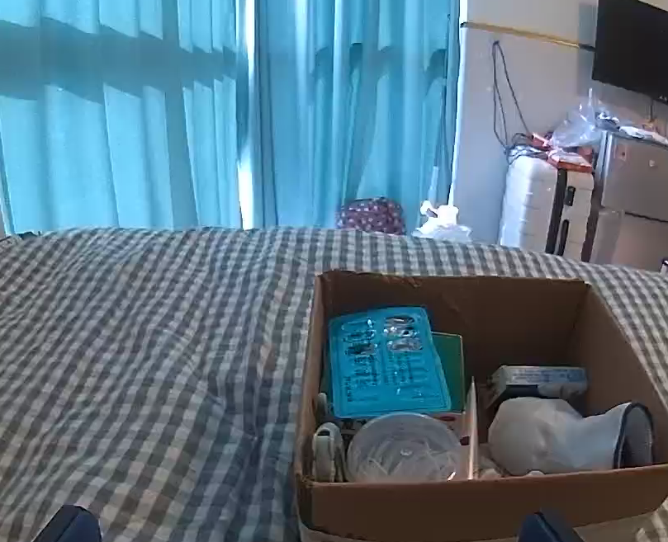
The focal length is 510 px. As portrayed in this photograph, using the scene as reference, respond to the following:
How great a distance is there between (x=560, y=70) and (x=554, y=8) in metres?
0.28

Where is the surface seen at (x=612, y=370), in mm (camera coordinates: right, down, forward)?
(197, 62, 315)

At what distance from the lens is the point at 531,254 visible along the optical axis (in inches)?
24.17

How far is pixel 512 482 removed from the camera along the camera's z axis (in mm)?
205

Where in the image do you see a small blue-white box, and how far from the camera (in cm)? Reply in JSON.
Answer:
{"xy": [539, 378], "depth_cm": 34.8}

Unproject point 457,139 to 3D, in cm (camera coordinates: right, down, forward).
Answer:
(53.0, -58.6, 212.1)

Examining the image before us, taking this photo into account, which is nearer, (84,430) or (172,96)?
(84,430)

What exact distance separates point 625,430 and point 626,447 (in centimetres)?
1.1

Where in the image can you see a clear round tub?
[403, 459]

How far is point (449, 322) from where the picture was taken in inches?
14.99

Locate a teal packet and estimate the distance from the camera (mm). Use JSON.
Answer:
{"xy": [384, 364], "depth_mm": 309}

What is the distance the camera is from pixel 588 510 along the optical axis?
0.22 metres

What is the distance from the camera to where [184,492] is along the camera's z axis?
0.948ft

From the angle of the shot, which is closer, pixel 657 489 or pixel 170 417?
pixel 657 489

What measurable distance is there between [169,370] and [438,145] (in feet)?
6.68

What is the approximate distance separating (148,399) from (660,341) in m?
0.51

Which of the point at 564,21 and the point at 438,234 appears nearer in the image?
the point at 438,234

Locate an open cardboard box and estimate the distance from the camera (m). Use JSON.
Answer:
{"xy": [485, 516], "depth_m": 0.215}

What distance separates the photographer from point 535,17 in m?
1.87

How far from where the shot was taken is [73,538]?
8.0cm

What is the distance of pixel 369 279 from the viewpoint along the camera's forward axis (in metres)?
0.36
